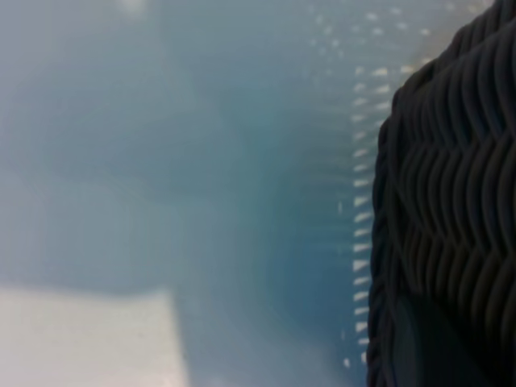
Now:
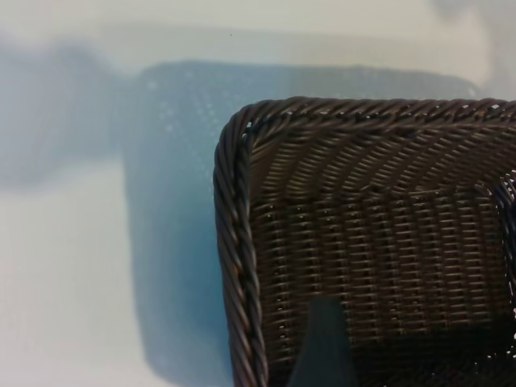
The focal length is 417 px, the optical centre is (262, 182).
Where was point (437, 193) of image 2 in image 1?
out of view
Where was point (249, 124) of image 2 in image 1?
moved
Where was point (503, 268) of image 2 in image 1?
out of view
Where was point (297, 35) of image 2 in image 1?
out of view
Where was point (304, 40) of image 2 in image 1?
out of view
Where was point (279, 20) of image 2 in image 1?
out of view
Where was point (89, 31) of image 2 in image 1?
out of view
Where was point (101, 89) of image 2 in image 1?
out of view
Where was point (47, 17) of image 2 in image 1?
out of view
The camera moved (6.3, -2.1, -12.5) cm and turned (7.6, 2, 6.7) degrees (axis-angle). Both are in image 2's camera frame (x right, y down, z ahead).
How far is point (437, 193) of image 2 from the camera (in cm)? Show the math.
Same point in image 1: out of view, so can't triangulate
Depth ≈ 29.1 cm
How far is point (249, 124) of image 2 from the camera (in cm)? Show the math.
Same point in image 1: it moved, so can't triangulate
Depth ≈ 18.8 cm
